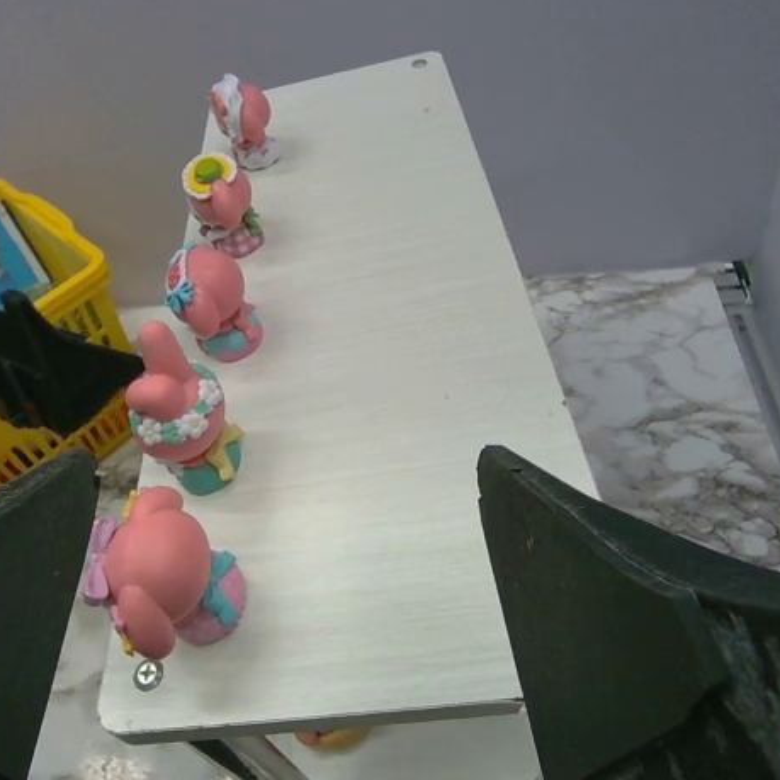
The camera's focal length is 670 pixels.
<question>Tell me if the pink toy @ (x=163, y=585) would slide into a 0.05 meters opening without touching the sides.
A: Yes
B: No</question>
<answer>A</answer>
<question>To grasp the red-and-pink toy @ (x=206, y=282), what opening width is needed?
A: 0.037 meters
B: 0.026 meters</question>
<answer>A</answer>
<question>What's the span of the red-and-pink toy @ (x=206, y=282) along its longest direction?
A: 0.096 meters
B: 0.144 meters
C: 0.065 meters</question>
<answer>C</answer>
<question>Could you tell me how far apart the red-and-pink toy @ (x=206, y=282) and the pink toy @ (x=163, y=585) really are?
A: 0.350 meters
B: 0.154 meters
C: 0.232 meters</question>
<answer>B</answer>
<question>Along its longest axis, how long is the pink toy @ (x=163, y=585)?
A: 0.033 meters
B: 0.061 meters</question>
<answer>B</answer>
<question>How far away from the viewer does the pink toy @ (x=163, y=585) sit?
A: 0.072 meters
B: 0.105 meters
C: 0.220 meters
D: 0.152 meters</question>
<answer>C</answer>
